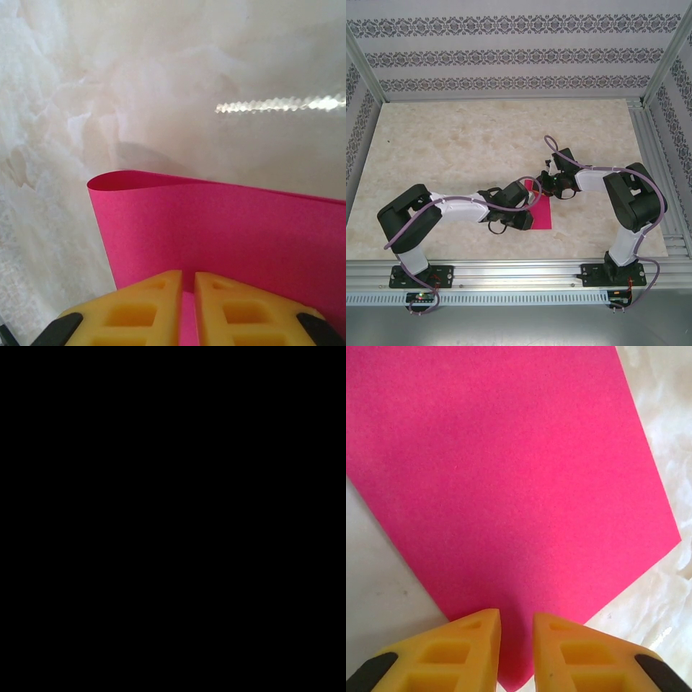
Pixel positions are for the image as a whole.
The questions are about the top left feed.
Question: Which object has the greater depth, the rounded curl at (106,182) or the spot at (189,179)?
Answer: My answer is the rounded curl at (106,182).

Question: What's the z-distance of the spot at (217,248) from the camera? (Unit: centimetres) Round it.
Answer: Around 8 cm.

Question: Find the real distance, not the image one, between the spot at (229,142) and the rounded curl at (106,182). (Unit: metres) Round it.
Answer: About 0.05 m.

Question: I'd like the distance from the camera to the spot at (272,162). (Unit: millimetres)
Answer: The depth is 63 mm.

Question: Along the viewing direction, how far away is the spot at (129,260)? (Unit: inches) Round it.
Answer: It's about 4 in away.

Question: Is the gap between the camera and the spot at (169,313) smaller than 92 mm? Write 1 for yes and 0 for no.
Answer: 1

